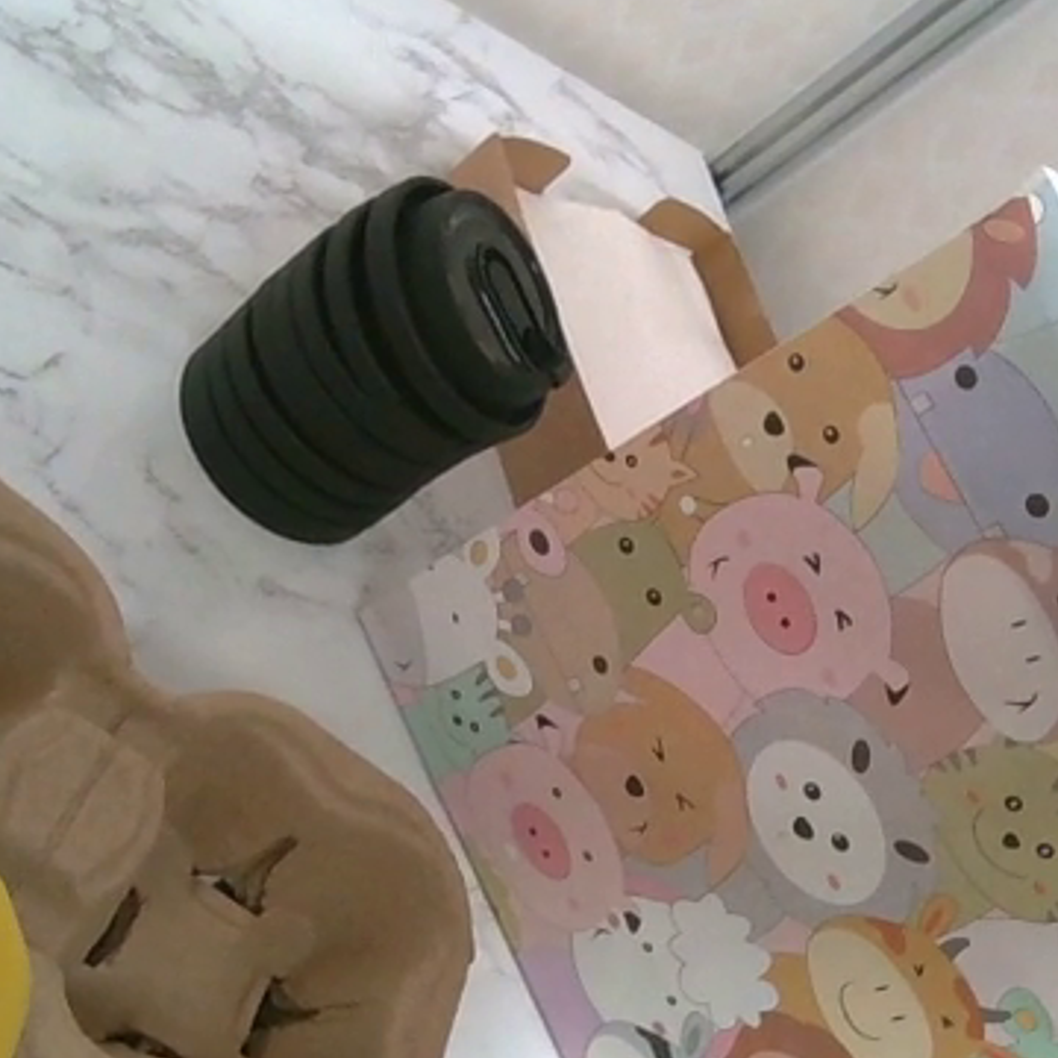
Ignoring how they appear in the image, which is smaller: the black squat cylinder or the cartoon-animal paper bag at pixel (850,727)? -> the black squat cylinder
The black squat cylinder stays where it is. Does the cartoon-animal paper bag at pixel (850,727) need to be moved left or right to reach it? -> left
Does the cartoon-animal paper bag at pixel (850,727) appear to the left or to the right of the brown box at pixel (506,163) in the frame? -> right
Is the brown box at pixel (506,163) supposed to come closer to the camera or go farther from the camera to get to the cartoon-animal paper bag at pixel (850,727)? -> closer
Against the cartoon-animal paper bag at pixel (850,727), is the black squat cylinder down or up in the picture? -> up
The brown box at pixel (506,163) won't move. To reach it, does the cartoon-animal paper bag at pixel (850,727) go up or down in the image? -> up
